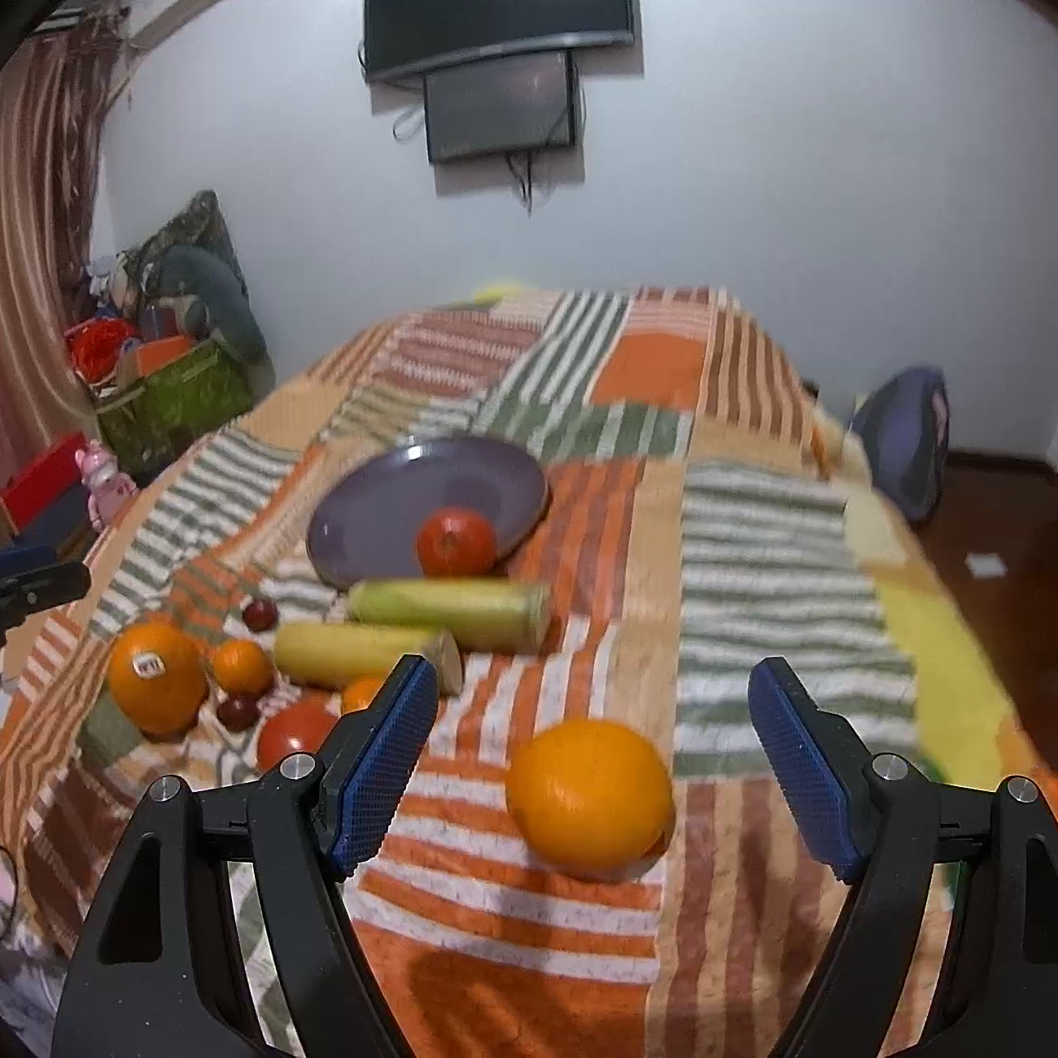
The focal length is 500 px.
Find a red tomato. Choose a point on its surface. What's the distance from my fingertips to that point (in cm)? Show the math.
Where the fingertips would meet: pixel (593, 678), depth ≈ 12.9 cm
Red tomato: pixel (457, 541), depth ≈ 26.9 cm
Ahead = object depth − fingertip depth = 26.9 − 12.9 = 14.0 cm
Right of the fingertips ≈ -7.3 cm
Down from the fingertips ≈ -3.6 cm
Distance = √(ahead² + right² + down²) = √(14.0² + (-7.3)² + (-3.6)²) = 16.2 cm
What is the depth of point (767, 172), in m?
1.011
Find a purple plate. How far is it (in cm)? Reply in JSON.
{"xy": [367, 523], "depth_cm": 36.6}
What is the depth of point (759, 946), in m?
0.136
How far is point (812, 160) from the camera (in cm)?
96.4
